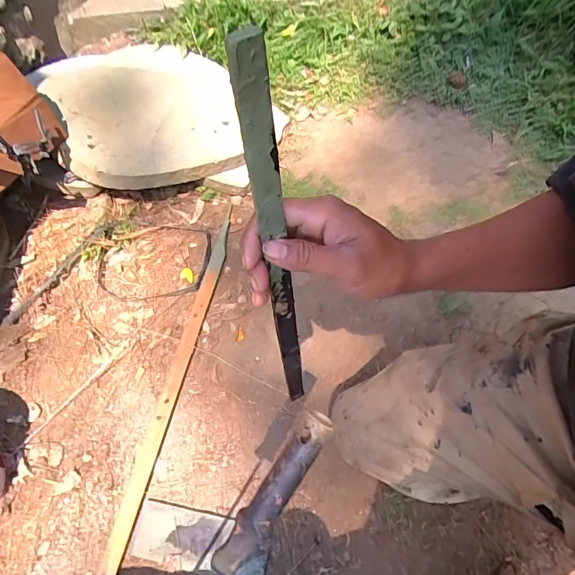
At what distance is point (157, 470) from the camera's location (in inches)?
27.97

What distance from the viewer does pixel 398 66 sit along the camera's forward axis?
1.377 m

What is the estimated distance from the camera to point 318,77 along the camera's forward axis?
1.340m

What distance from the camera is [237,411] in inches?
30.17

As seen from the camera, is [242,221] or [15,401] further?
[242,221]

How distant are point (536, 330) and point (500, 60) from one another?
118.4 cm

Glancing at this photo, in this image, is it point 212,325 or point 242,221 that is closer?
point 212,325

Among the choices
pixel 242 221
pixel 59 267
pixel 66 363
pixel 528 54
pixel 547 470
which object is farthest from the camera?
pixel 528 54

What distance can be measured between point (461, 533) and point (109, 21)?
154.9 cm

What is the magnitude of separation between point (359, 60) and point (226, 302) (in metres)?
0.982

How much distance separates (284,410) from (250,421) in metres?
0.062

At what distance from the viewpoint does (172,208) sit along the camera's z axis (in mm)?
992

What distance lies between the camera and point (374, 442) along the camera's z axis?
63.0 centimetres

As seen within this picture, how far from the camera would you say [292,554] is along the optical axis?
25.53 inches

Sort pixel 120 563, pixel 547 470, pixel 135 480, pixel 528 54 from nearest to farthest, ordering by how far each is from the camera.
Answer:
pixel 547 470 → pixel 120 563 → pixel 135 480 → pixel 528 54

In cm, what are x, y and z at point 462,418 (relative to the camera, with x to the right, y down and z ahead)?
(21.1, 15.8, 52.3)

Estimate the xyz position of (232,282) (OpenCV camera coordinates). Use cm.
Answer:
(-11.5, -1.0, 90.2)

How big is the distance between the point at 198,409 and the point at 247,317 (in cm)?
20.0

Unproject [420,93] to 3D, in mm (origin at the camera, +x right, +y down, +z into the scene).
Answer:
(403, -587, 1306)

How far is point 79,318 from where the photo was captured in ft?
2.747

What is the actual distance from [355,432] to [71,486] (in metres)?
0.460

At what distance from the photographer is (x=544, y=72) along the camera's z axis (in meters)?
1.298

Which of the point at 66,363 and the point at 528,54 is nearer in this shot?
the point at 66,363
